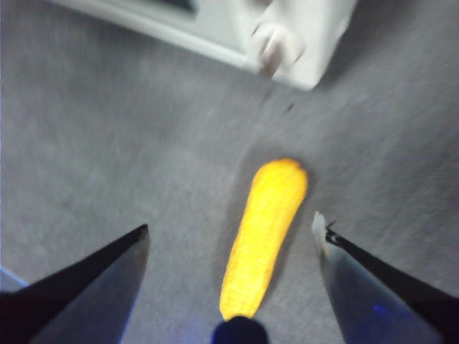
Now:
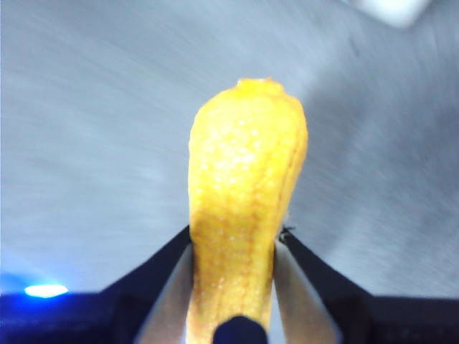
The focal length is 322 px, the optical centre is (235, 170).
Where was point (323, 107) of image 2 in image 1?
[266, 147]
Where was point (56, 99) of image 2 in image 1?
[72, 159]
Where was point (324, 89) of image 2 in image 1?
[265, 135]
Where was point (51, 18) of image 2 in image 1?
[70, 103]
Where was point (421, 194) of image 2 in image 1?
[345, 205]
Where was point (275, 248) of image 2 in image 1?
moved
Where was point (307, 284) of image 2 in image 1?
on the gripper
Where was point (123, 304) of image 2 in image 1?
on the gripper
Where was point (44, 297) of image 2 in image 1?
on the gripper
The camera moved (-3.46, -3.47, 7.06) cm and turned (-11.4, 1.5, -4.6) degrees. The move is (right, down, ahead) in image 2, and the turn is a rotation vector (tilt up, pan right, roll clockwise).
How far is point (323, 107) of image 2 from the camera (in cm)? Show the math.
Match in image 1: (266, 147)
Lens distortion: small
With the camera's turn undone = (266, 147) rotated by (11.4, -1.5, 4.6) degrees = (263, 83)
Parallax in x = 263 - 323 = -60 px
Pixels from centre = 263 - 235 = 28 px
Depth = (focal length * move right - pixels from centre * move ahead) / parallax = (322 * (-3.46) - 28 * 7.06) / (-60) = (-1114.12 - 197.68) / (-60) = -1311.8 / (-60) = 21.9 cm
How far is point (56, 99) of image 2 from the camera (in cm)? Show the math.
Match in image 1: (72, 159)
Lens distortion: small
With the camera's turn undone = (72, 159) rotated by (11.4, -1.5, 4.6) degrees = (60, 79)
Parallax in y = 79 - 99 = -20 px
Pixels from centre = 79 - 170 = -91 px
Depth = (focal length * move down - pixels from centre * move ahead) / parallax = (322 * (-3.47) - (-91) * 7.06) / (-20) = (-1117.34 - (-642.46)) / (-20) = -474.88 / (-20) = 23.7 cm
